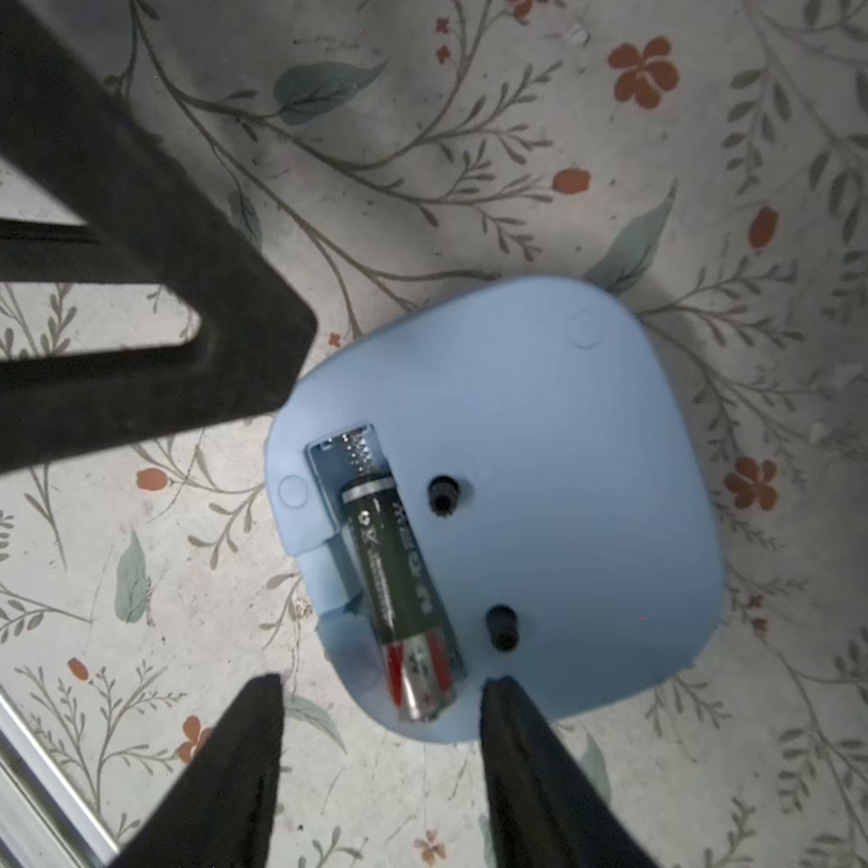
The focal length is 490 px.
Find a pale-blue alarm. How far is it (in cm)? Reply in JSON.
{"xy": [539, 464], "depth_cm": 9.9}
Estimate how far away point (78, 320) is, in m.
0.155
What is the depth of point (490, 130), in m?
0.132
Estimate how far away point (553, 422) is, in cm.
9.7
